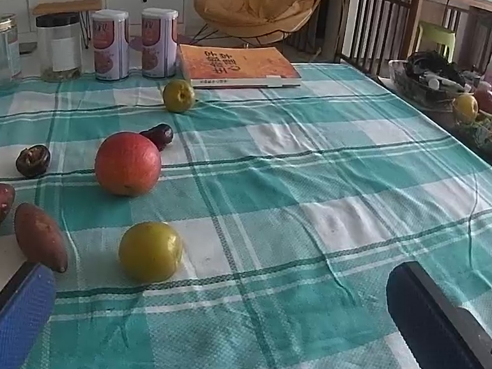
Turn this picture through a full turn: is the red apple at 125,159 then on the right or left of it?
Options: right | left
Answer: left
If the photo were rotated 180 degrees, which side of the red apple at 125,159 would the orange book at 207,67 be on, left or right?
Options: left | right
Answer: left
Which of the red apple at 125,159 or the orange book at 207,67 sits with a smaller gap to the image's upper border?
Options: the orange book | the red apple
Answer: the orange book
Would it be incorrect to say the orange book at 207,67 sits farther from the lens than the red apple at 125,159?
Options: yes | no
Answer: no
